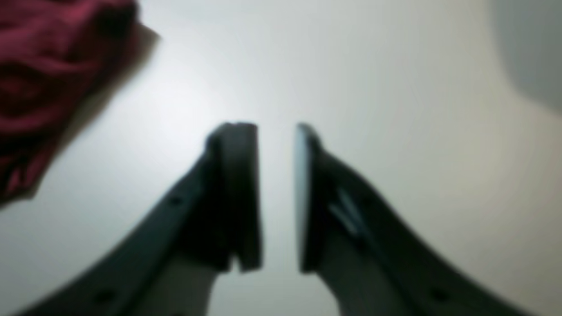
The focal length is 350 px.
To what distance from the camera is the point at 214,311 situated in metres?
0.177

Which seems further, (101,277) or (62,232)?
(62,232)

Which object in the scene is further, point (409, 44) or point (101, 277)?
point (409, 44)

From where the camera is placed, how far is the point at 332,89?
23.7 cm

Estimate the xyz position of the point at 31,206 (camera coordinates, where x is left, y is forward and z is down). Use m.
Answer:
(0.165, 0.229, 0.032)

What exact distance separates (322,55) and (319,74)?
0.018 m

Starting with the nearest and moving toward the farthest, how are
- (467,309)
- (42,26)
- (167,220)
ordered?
(467,309) → (167,220) → (42,26)

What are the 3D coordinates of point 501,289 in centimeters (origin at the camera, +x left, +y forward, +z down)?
(-10.4, 16.4, 6.2)

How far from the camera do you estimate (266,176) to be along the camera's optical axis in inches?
8.37

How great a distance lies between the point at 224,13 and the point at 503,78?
0.208 metres

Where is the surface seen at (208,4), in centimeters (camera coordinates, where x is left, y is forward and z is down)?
(6.1, 30.1, -12.9)

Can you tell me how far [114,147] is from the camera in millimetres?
242

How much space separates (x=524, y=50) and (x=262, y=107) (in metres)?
0.170

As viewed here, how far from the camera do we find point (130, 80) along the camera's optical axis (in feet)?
0.889

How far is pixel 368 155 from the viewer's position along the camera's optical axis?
209mm

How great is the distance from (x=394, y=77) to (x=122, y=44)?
0.207 metres

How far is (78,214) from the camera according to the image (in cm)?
22.0

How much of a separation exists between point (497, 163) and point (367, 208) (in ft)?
0.500

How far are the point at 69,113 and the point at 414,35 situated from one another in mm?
254

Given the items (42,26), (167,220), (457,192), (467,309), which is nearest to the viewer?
(467,309)

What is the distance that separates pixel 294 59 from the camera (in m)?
0.254

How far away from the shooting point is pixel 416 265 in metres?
0.063
